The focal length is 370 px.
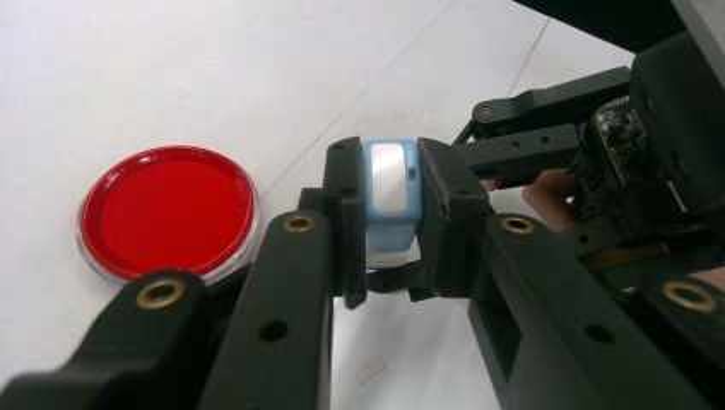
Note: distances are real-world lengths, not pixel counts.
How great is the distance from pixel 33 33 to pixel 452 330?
312mm

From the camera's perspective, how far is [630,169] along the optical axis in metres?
0.121

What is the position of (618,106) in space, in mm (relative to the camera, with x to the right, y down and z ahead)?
(86, -33, 124)

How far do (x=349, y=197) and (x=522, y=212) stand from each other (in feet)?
0.597

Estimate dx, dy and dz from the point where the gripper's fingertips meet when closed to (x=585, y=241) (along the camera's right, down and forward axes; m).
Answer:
(0.071, 0.017, 0.018)

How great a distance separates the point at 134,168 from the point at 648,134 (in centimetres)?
21.2

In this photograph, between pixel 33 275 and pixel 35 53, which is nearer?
pixel 33 275

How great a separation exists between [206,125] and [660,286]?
22.6 cm

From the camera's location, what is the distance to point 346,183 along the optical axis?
9.1cm

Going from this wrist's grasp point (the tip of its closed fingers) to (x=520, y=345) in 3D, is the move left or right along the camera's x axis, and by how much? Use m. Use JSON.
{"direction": "right", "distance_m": 0.023}

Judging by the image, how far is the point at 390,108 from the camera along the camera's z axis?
0.870ft

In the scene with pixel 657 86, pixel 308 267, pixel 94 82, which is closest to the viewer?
pixel 308 267

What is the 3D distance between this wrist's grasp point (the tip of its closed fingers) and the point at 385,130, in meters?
0.152

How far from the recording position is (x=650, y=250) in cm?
12.0

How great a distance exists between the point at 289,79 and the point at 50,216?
160 mm

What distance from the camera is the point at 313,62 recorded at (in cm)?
27.6

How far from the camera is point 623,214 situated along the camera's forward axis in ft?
0.395

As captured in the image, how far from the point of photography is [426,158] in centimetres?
10.0

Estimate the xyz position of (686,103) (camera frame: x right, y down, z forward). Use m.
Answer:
(0.082, -0.026, 0.094)

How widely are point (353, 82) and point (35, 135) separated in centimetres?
19.2

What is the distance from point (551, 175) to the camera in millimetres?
169

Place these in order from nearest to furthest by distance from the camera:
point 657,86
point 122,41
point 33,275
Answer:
point 657,86
point 33,275
point 122,41

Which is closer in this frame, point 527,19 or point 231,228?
point 231,228

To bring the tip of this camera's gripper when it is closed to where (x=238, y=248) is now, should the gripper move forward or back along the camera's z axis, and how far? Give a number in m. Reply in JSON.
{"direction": "forward", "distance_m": 0.066}

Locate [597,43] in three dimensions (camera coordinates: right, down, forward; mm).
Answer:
(247, -170, 386)

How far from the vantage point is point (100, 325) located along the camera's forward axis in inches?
2.14

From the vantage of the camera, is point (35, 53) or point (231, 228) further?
point (35, 53)
